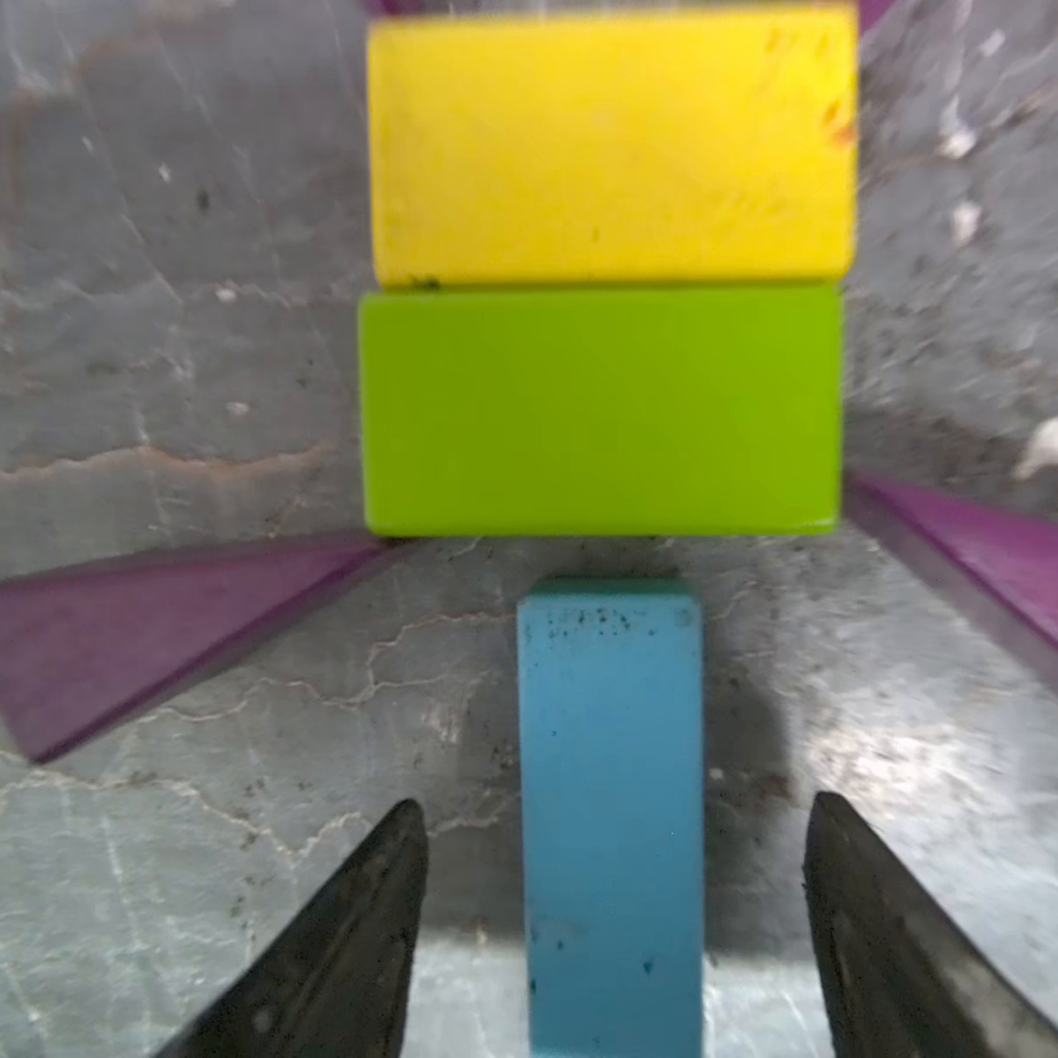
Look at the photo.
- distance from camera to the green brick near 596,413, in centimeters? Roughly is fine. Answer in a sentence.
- The distance from the camera to the green brick near 596,413 is 7 centimeters.
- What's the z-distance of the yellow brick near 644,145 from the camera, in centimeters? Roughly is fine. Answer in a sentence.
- From the lens, the yellow brick near 644,145 is about 7 centimeters away.
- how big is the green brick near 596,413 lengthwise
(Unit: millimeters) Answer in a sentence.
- Along its longest axis, the green brick near 596,413 measures 60 millimeters.
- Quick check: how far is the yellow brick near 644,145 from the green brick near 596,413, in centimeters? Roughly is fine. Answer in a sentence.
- The green brick near 596,413 lies at a distance from the yellow brick near 644,145 of about 3 centimeters.
